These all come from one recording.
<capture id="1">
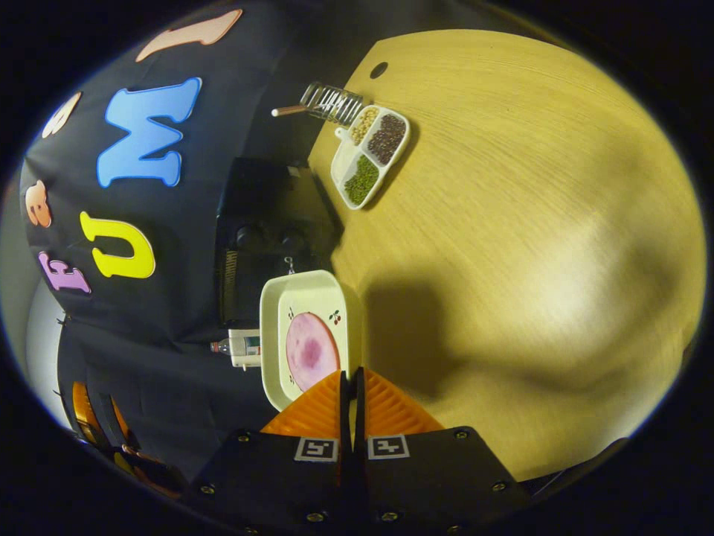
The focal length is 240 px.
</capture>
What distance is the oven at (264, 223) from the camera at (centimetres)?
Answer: 30.1 cm
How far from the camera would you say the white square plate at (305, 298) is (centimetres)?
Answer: 19.7 cm
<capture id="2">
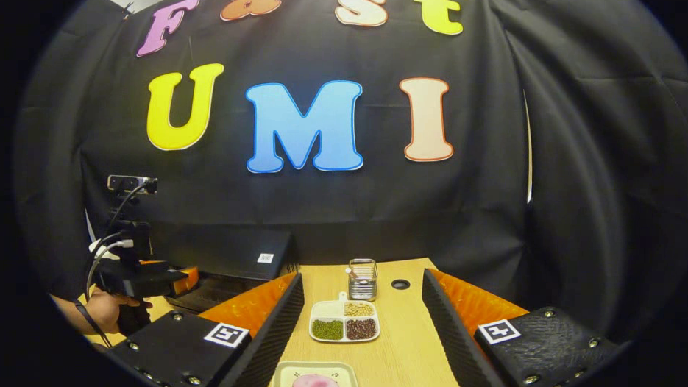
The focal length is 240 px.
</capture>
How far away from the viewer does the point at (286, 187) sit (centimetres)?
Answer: 68.0 cm
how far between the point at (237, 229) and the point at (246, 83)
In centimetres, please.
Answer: 48.6 cm
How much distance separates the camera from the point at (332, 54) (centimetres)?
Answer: 59.0 cm
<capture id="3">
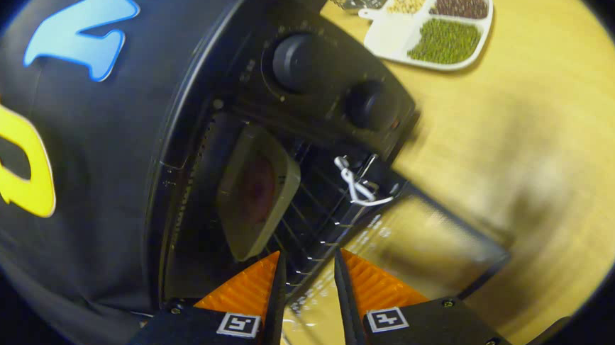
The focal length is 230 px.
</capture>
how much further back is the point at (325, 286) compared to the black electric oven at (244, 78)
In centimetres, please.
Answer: 13.4 cm
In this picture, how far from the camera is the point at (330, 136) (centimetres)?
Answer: 15.3 cm
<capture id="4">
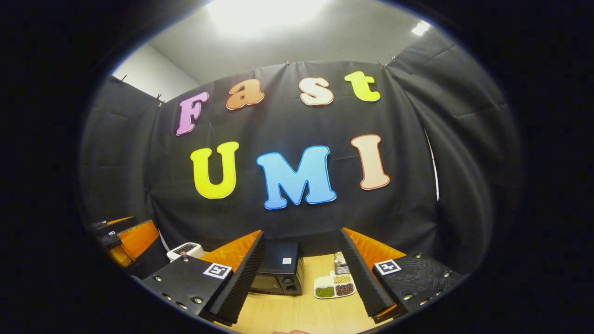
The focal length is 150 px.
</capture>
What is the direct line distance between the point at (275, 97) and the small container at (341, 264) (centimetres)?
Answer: 97.6 cm
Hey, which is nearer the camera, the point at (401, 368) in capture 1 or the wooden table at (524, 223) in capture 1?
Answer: The wooden table at (524, 223) in capture 1
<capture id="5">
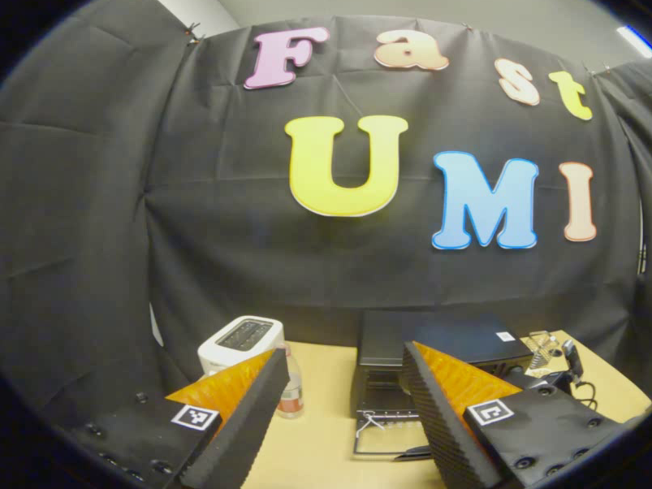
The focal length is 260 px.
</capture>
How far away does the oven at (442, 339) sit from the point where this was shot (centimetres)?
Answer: 45.3 cm
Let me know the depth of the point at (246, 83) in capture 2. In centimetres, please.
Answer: 59.4 cm
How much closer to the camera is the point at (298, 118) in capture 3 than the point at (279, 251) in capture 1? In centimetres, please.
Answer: 22.4 cm
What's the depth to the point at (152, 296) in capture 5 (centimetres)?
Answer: 75.0 cm
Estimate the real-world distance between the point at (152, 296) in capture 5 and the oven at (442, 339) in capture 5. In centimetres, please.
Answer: 89.6 cm
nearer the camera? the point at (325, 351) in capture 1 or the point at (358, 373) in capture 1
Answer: The point at (358, 373) in capture 1
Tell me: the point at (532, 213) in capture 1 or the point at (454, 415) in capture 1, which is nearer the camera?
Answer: The point at (532, 213) in capture 1
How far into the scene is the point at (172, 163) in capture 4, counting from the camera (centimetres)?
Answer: 68.7 cm
